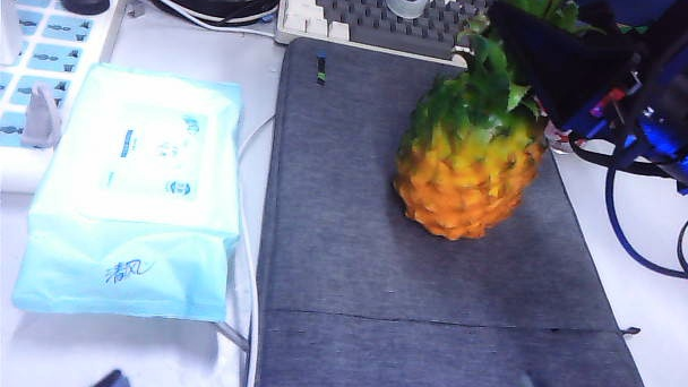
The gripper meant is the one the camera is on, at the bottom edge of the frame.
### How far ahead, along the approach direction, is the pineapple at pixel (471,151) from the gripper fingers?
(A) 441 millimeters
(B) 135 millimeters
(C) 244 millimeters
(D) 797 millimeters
C

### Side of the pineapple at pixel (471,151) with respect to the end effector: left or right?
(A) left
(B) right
B

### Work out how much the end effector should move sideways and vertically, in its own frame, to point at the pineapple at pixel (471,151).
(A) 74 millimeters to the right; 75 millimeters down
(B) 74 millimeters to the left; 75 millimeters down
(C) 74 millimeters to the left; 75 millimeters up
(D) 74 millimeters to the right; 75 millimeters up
A

